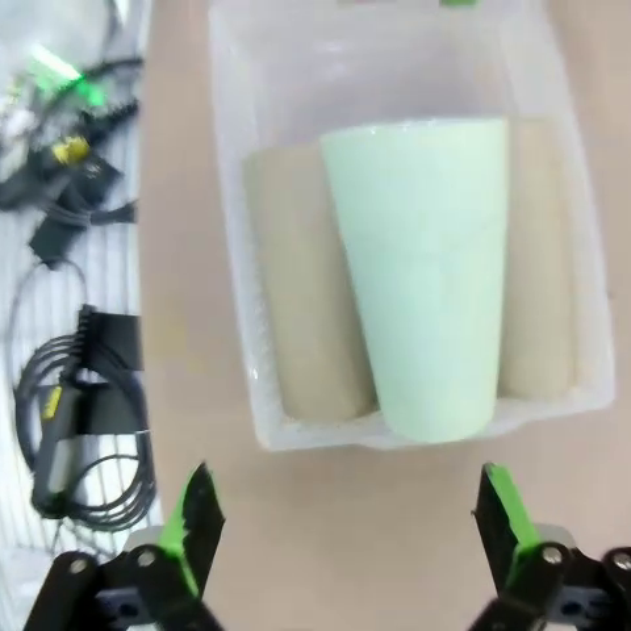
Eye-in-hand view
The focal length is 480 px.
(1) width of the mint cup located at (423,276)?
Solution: 6.8 cm
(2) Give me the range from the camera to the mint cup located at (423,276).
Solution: 19.0 cm
